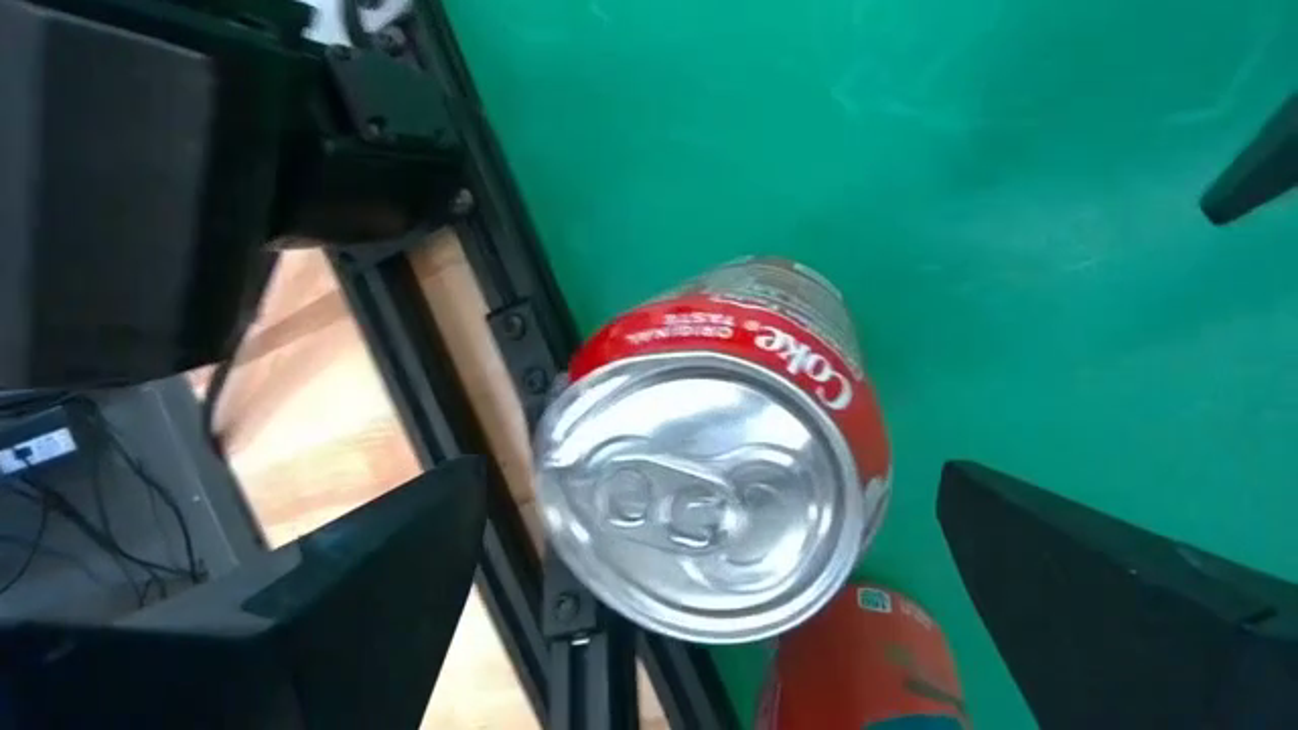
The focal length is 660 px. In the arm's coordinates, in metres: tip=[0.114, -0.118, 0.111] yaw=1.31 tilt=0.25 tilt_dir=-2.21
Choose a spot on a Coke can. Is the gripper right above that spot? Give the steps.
Coke can: pixel (708, 487)
Where the gripper would land: (715, 485)
Error right in the picture ≈ 0.000 m
Error up in the picture ≈ 0.001 m
Picture right, in the arm's axes = (cos(yaw), sin(yaw)) = (cos(1.31), sin(1.31)) = (0.258, 0.966)
Picture up, in the arm's axes = (-sin(yaw), cos(yaw)) = (-0.966, 0.258)
Move = error right × picture right + error up × picture up = 0.000 × (0.258, 0.966) + 0.001 × (-0.966, 0.258) = (-0.001, 0.000) m
Goal = tip + move = (0.114, -0.118) + (-0.001, 0.000) = (0.113, -0.118) m
Distance to move = √((-0.001)² + 0.000²) = 0.001 m
Lined up (within 0.02 m)? 0.001 < 0.02, so yes
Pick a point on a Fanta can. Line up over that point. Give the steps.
Fanta can: pixel (862, 660)
Where the gripper would land: (715, 485)
Error right in the picture ≈ 0.034 m
Error up in the picture ≈ -0.080 m
Picture right, in the arm's axes = (cos(yaw), sin(yaw)) = (cos(1.31), sin(1.31)) = (0.258, 0.966)
Picture up, in the arm's axes = (-sin(yaw), cos(yaw)) = (-0.966, 0.258)
Move = error right × picture right + error up × picture up = 0.034 × (0.258, 0.966) + (-0.080) × (-0.966, 0.258) = (0.086, 0.012) m
Goal = tip + move = (0.114, -0.118) + (0.086, 0.012) = (0.200, -0.106) m
Distance to move = √(0.086² + 0.012²) = 0.087 m
Lined up before the move (within 0.02 m)? 0.087 ≥ 0.02, so no
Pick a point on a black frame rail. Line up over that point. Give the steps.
Black frame rail: pixel (508, 347)
Where the gripper would land: (715, 485)
Error right in the picture ≈ -0.085 m
Error up in the picture ≈ -0.002 m
Picture right, in the arm's axes = (cos(yaw), sin(yaw)) = (cos(1.31), sin(1.31)) = (0.258, 0.966)
Picture up, in the arm's axes = (-sin(yaw), cos(yaw)) = (-0.966, 0.258)
Move = error right × picture right + error up × picture up = -0.085 × (0.258, 0.966) + (-0.002) × (-0.966, 0.258) = (-0.020, -0.083) m
Goal = tip + move = (0.114, -0.118) + (-0.020, -0.083) = (0.094, -0.201) m
Distance to move = √((-0.020)² + (-0.083)²) = 0.085 m
Lined up before the move (within 0.02 m)? 0.085 ≥ 0.02, so no
